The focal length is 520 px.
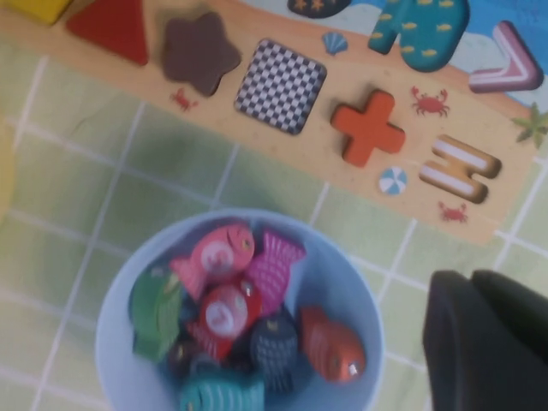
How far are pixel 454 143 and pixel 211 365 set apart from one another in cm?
16.2

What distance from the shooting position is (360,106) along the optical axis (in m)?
0.251

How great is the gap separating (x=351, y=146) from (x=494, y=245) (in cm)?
9.4

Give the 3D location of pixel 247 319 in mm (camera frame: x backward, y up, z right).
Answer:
(-248, -52, -10)

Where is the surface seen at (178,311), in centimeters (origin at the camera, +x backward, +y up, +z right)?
(-24.7, -4.8, -4.2)

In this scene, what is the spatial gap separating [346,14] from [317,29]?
15 millimetres

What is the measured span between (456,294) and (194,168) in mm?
174

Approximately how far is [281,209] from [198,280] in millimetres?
54

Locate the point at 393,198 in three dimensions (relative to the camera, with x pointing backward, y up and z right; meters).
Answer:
(-0.263, 0.007, 0.064)

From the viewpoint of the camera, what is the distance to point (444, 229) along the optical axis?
268 millimetres

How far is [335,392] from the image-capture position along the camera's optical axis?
24.8 cm

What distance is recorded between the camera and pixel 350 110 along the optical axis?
9.75 inches

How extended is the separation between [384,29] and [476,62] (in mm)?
48

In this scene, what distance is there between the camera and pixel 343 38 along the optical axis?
9.81 inches

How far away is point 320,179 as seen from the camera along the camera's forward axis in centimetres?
25.8

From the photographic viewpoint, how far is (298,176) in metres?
0.258

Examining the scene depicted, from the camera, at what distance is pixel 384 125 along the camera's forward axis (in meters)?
0.252

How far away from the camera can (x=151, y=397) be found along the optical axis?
243mm
